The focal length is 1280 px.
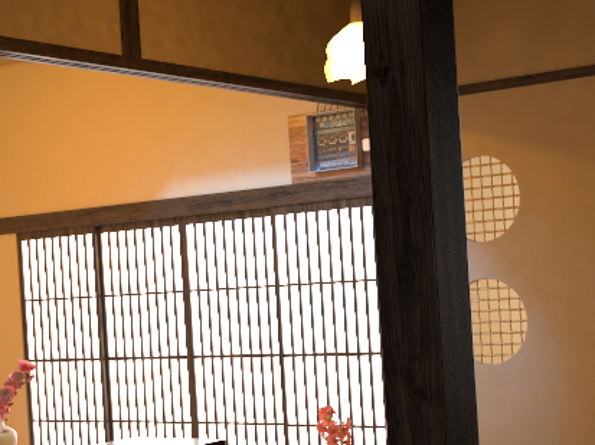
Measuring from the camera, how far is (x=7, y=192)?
8.10 metres

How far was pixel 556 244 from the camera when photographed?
5.99m

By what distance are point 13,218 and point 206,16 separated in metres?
3.14

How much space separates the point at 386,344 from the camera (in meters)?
1.99

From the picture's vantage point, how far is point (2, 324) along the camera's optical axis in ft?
26.7

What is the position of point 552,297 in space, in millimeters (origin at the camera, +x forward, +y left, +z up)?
(6000, -1198, -353)

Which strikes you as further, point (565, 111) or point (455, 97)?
point (565, 111)

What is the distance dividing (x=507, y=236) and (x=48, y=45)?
2.54 meters

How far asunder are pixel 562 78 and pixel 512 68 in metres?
0.27

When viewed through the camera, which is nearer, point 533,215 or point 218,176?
point 533,215

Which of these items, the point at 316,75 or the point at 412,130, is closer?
the point at 412,130

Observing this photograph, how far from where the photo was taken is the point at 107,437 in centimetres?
764

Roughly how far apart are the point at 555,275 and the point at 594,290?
201mm

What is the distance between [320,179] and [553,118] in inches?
52.3

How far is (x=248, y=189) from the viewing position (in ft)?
23.0

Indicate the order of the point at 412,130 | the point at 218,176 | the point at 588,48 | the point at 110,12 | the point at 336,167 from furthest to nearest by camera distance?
the point at 218,176 → the point at 336,167 → the point at 588,48 → the point at 110,12 → the point at 412,130

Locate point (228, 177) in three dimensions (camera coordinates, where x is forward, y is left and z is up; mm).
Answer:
(7094, 383, 245)

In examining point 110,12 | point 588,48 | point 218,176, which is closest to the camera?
point 110,12

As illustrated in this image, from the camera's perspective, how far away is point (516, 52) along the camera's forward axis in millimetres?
6115

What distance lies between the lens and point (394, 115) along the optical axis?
1990 millimetres

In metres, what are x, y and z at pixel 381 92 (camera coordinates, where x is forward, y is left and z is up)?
(2.00, -0.13, 0.20)

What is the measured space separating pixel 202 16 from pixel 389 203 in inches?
138

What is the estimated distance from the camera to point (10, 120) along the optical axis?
26.5 ft
